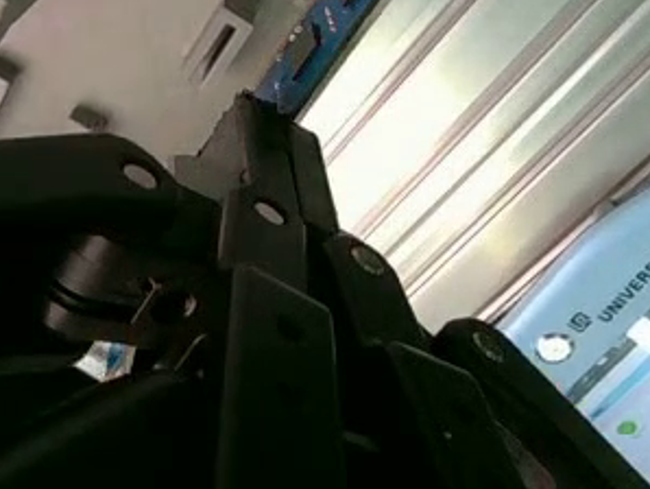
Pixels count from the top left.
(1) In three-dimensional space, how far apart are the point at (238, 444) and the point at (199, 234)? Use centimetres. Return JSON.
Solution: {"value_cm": 4.5}
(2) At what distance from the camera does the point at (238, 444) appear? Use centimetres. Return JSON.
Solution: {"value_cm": 7.6}
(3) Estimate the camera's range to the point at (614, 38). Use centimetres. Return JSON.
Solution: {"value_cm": 38.3}
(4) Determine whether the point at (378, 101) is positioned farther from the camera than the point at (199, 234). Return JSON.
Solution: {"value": true}
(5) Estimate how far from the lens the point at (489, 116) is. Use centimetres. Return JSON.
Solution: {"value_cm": 40.0}
